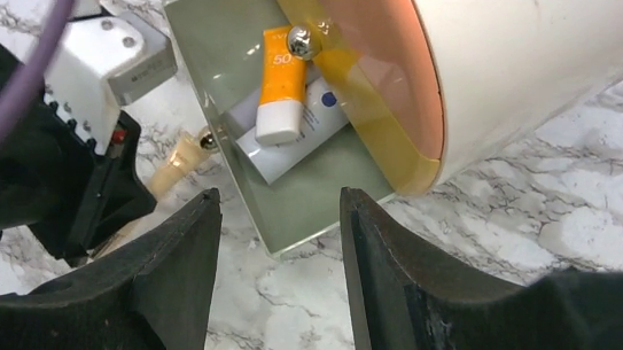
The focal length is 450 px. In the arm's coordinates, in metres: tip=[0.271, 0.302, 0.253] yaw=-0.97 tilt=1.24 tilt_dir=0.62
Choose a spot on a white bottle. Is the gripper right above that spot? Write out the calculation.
White bottle: at (322, 118)
Spot straight below the gripper: (316, 271)
Error right in the picture ≈ 0.010 m
Error up in the picture ≈ 0.106 m
Picture right, in the arm's axes = (cos(yaw), sin(yaw)) = (cos(-0.97), sin(-0.97)) = (0.565, -0.825)
Picture up, in the arm's axes = (-sin(yaw), cos(yaw)) = (0.825, 0.565)
Move = error right × picture right + error up × picture up = 0.010 × (0.565, -0.825) + 0.106 × (0.825, 0.565) = (0.093, 0.052) m
New position = tip + move = (0.271, 0.302) + (0.093, 0.052) = (0.364, 0.354) m
Length of the move = √(0.093² + 0.052²) = 0.107 m
Lined up (within 0.02 m)? 0.107 ≥ 0.02, so no
